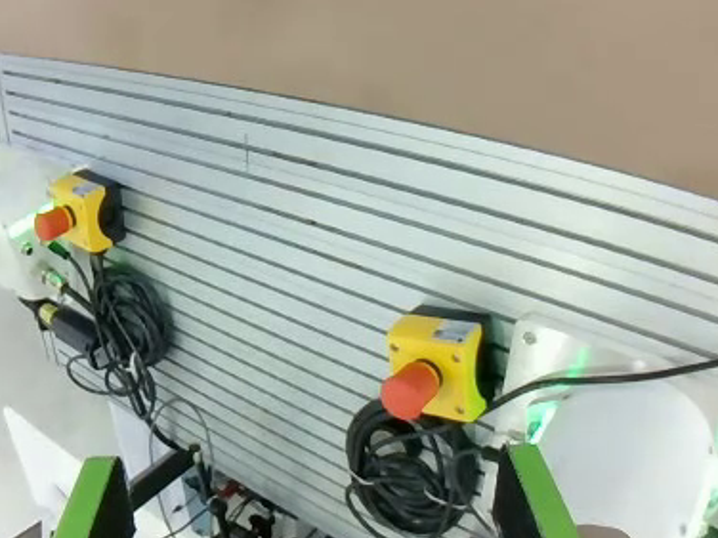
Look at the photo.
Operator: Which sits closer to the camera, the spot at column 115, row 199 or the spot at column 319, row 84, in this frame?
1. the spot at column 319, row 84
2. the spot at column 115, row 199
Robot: 1
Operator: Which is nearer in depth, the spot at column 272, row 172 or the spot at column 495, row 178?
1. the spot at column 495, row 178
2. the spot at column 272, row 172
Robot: 1
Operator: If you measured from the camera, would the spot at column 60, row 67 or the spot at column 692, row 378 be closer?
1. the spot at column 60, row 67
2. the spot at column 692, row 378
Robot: 2
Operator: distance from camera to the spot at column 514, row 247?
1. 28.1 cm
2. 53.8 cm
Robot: 2
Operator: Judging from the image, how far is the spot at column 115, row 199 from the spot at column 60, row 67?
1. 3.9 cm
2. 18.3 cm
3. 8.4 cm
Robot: 2
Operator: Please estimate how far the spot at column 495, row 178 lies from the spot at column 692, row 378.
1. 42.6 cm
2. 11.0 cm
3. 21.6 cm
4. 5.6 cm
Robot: 3
